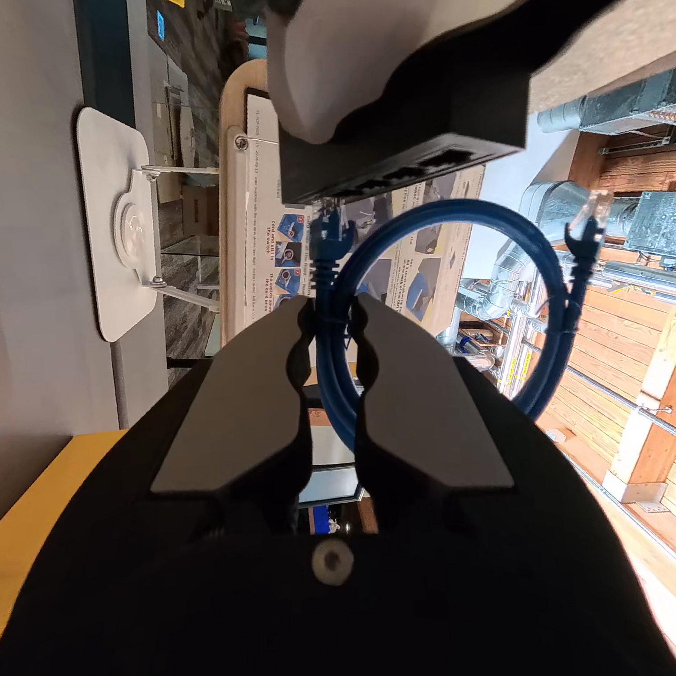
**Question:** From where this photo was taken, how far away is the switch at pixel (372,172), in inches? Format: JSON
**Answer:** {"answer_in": 3.2}

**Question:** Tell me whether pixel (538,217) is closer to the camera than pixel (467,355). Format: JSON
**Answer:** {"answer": true}

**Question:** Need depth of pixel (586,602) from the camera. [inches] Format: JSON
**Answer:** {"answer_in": 2.0}

